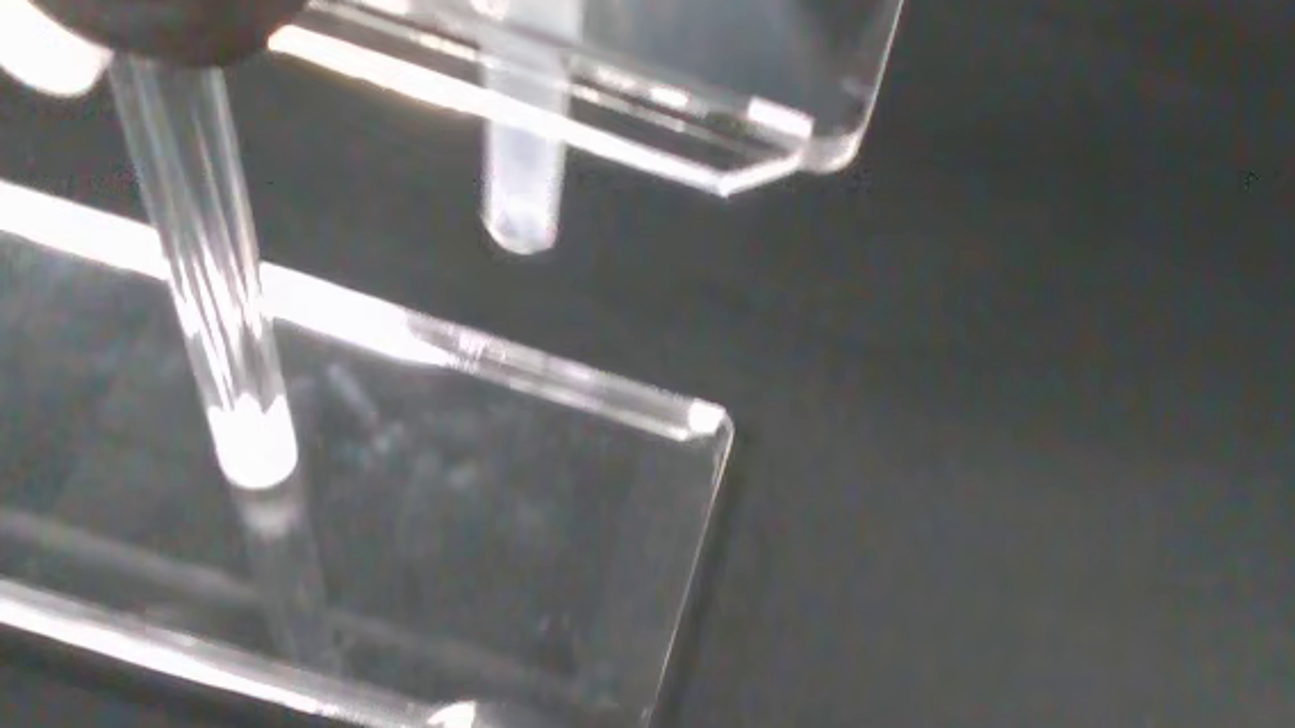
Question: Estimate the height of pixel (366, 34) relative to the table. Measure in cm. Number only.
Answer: 18

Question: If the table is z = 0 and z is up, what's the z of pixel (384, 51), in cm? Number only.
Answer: 18

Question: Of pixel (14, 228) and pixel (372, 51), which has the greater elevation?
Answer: pixel (372, 51)

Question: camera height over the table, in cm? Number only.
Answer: 29

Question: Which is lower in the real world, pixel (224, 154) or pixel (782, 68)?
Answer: pixel (224, 154)

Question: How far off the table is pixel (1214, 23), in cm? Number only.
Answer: 0

